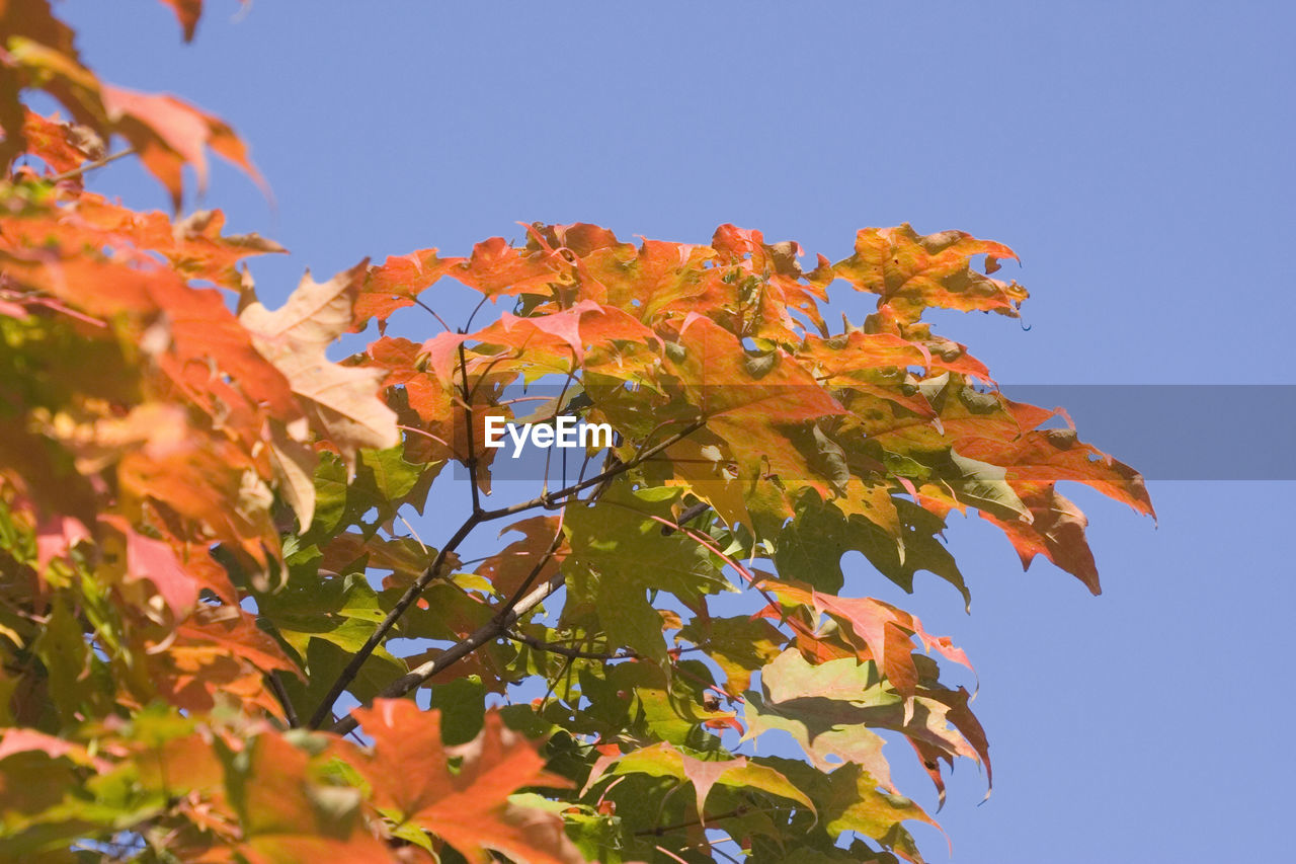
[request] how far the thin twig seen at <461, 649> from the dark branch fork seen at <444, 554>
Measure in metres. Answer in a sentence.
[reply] The distance from the thin twig seen at <461, 649> to the dark branch fork seen at <444, 554> is 0.061 metres.
